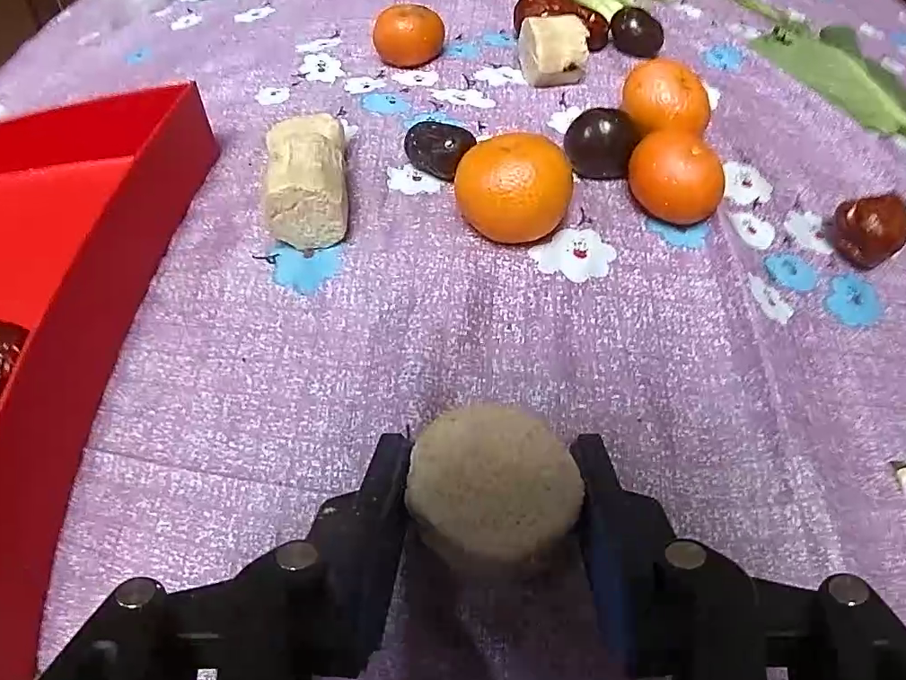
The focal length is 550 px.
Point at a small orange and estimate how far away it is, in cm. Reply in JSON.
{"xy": [515, 180], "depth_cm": 15.5}
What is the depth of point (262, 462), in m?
0.126
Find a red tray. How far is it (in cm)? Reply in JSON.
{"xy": [41, 221], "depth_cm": 17.8}
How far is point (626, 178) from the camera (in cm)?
19.7
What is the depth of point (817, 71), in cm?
25.3
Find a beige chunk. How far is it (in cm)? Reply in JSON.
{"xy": [305, 188], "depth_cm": 15.4}
